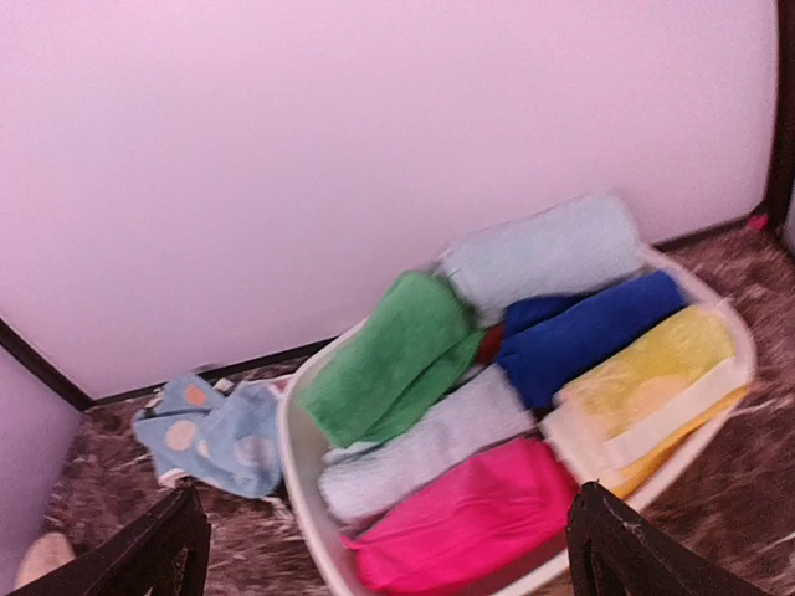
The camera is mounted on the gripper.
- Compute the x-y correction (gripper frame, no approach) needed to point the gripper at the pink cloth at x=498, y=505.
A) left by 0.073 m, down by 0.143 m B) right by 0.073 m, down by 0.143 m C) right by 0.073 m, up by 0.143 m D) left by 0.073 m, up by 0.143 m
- B
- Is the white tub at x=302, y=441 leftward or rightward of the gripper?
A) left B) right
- A
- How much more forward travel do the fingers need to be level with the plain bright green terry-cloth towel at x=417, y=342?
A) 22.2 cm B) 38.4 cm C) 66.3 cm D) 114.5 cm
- A
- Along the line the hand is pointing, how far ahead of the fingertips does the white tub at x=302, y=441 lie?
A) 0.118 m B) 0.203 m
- B
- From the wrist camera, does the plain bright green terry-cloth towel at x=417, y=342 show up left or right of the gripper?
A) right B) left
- A
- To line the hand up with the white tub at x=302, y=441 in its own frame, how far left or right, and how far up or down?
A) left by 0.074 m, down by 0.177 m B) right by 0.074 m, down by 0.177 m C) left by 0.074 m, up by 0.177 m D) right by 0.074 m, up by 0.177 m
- A
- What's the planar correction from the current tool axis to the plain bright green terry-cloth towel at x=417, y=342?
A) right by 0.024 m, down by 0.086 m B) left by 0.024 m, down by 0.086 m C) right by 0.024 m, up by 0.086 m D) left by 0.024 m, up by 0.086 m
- A
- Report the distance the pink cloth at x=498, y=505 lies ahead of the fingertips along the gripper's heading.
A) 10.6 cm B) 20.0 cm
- A
